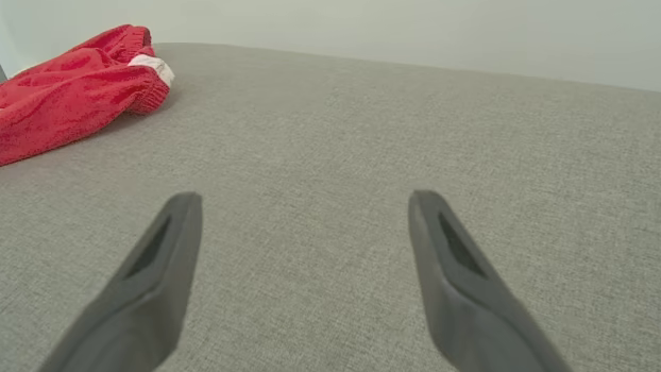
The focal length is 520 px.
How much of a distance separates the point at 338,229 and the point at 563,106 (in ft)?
0.597

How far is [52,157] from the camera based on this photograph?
351 millimetres

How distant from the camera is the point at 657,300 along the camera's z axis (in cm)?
19.8

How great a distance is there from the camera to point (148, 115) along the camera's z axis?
0.382 m

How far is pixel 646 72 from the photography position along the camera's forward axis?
1.596ft

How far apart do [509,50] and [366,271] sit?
0.399 m

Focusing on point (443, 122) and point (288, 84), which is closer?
point (443, 122)

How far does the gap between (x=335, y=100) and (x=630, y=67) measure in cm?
31.3

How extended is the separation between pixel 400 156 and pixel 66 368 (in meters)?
0.244

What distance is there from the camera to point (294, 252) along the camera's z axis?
0.798ft

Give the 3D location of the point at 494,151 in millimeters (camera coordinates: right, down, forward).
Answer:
(91, -20, 291)

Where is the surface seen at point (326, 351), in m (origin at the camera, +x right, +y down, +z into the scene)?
(-0.002, 0.062, 0.201)

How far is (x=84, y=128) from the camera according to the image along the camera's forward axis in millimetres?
357

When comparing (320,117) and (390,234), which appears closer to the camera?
(390,234)

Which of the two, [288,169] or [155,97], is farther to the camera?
[155,97]

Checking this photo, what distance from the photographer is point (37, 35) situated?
97.9 cm

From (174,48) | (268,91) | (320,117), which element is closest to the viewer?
(320,117)

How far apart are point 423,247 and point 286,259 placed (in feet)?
0.490

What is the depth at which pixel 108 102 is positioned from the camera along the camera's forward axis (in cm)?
35.5

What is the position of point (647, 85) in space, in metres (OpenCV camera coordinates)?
(0.303, -0.096, 0.493)

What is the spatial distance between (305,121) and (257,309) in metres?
0.156

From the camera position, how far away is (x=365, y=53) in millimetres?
632

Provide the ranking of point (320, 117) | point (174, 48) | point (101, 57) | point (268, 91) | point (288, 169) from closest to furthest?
1. point (288, 169)
2. point (320, 117)
3. point (268, 91)
4. point (101, 57)
5. point (174, 48)
